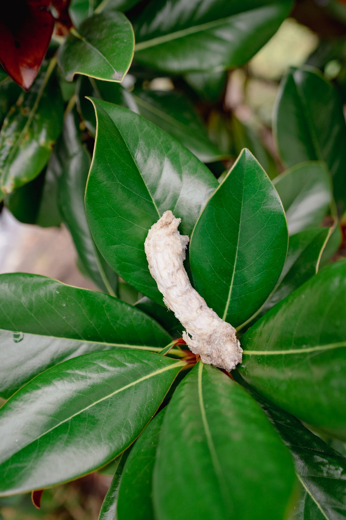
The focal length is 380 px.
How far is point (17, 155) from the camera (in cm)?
28.0
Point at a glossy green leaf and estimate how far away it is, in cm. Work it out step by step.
Position in the image: (139, 190)
Opposite edges: (139, 116), (139, 291)
Apparent size = 291 − 116 = 175 px
Real size ≈ 10.0 cm
Distance = focal length × real size ÷ apparent size = 380 × 10.0 ÷ 175 = 21.7 cm
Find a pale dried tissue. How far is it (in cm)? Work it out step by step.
Position in the image: (187, 298)
Opposite edges: (152, 226), (226, 370)
Apparent size = √((226 − 152)² + (370 − 226)²) = 162 px
Real size ≈ 8.9 cm
Distance = focal length × real size ÷ apparent size = 380 × 8.9 ÷ 162 = 20.9 cm
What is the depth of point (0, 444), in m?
0.18
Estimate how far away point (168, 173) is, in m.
0.22
